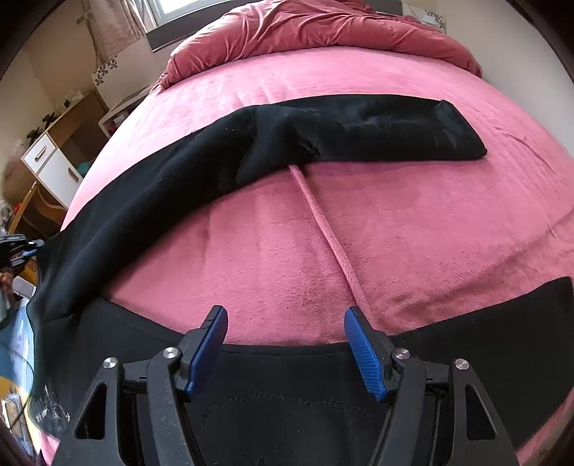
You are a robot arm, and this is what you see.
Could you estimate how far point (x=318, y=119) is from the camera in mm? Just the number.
199
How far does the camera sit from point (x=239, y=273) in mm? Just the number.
176
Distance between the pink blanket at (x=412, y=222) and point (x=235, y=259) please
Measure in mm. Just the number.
158
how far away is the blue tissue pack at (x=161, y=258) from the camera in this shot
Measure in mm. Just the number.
No blue tissue pack visible.
